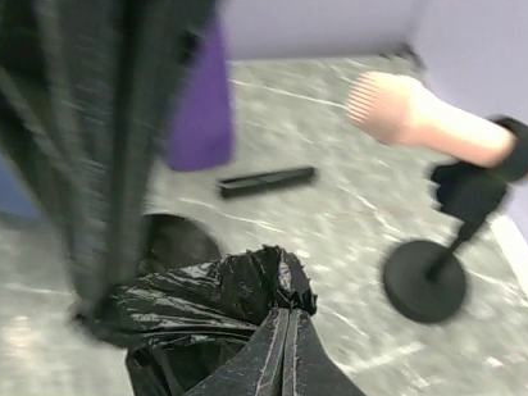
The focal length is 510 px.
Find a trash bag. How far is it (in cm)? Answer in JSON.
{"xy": [182, 321], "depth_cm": 15.0}
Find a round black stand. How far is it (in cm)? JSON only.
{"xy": [423, 276], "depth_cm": 59.8}
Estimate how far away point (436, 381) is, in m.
0.551
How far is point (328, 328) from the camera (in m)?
0.556
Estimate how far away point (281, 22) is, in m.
0.749
